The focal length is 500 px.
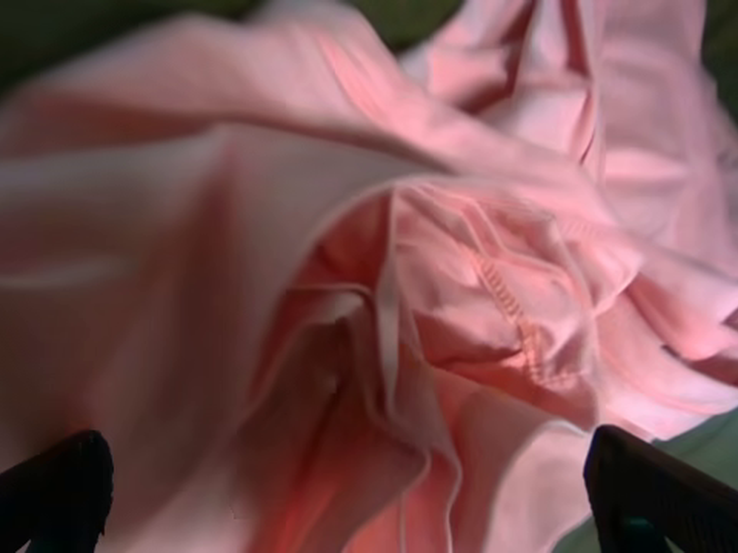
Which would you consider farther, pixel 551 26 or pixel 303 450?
pixel 551 26

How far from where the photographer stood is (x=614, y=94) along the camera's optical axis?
0.768 feet

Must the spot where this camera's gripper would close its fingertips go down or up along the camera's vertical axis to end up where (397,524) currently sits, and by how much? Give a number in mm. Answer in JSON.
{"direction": "down", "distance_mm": 24}

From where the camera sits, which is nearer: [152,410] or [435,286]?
[152,410]

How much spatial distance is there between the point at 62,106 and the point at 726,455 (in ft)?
1.014

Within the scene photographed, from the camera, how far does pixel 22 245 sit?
0.390 feet

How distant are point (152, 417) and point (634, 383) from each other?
0.626ft

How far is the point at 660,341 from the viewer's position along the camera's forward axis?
0.226 metres

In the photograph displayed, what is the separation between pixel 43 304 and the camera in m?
0.116

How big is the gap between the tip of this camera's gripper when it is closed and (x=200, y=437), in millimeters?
41

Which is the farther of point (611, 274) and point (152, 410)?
point (611, 274)

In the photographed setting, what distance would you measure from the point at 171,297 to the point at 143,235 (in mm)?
17

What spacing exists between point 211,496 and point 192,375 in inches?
1.15

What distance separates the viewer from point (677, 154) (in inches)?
9.63

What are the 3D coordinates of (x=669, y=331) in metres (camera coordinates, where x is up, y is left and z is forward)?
(-0.024, -0.133, 0.229)

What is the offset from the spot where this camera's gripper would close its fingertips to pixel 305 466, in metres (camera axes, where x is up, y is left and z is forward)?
(-0.015, 0.010, 0.032)

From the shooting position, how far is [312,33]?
0.470ft

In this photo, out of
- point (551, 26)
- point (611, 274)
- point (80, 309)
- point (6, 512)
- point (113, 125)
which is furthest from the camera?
point (551, 26)

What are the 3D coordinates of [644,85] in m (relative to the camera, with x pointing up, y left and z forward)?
(0.090, -0.129, 0.242)

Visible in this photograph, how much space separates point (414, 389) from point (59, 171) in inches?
4.21

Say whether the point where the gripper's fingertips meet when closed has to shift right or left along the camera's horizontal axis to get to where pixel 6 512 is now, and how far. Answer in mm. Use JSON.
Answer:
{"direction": "left", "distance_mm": 43}

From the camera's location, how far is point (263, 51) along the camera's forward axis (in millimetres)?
141

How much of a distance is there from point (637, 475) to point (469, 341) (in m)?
0.070

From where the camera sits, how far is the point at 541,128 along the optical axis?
0.193 m

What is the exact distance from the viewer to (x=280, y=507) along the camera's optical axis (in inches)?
4.86

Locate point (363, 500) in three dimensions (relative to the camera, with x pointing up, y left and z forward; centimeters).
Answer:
(-5.2, 0.1, 11.6)

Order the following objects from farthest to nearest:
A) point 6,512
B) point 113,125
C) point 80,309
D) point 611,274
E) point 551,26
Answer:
1. point 551,26
2. point 611,274
3. point 113,125
4. point 80,309
5. point 6,512
